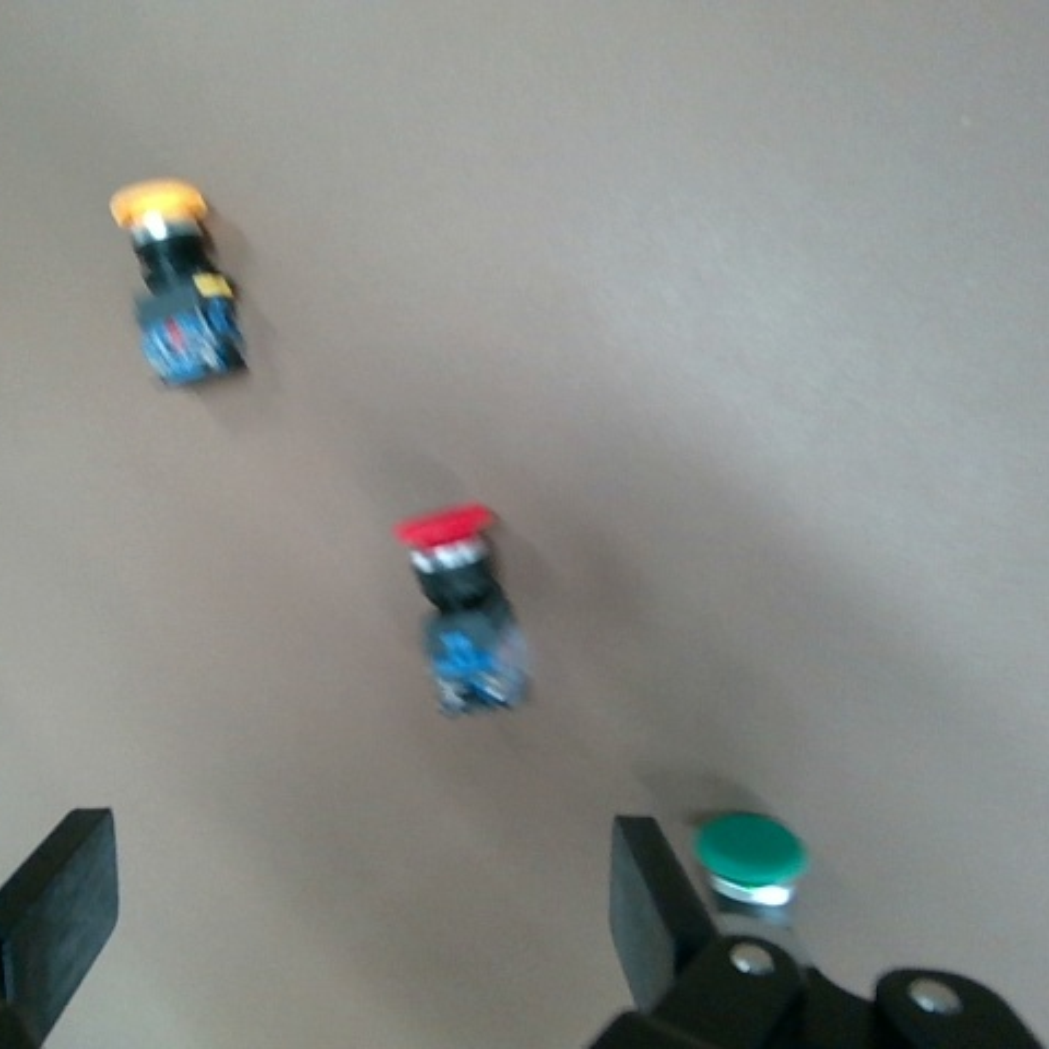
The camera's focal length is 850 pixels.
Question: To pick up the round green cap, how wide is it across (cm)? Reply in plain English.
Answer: In reality, the round green cap is 3.9 centimetres wide.

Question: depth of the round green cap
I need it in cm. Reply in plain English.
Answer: From the viewpoint of this photo, the round green cap is 31.5 centimetres away.

